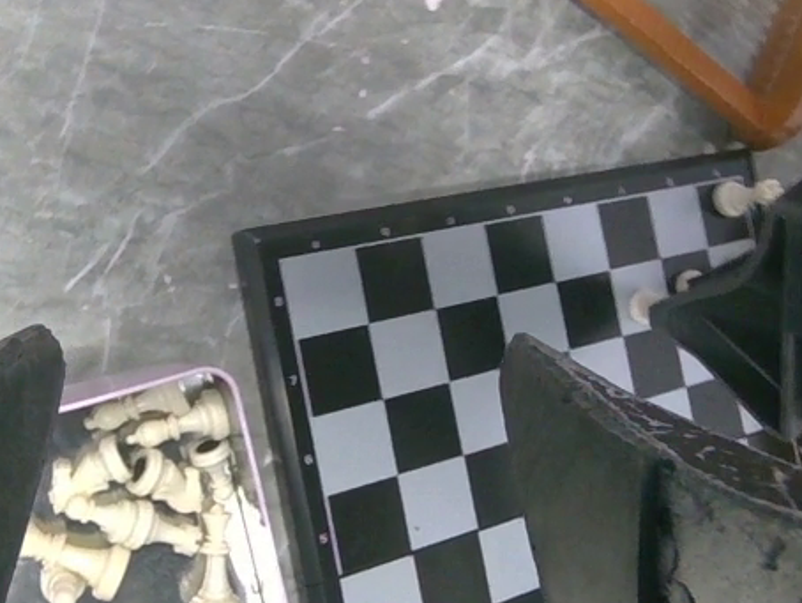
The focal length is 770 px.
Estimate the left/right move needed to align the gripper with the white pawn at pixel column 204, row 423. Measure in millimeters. 34 millimeters to the left
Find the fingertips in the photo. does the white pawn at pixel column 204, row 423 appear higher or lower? lower
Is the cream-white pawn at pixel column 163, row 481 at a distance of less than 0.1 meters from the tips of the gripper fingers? no
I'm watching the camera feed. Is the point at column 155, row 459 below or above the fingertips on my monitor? below
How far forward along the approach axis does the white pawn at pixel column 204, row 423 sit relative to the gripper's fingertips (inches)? 2 inches
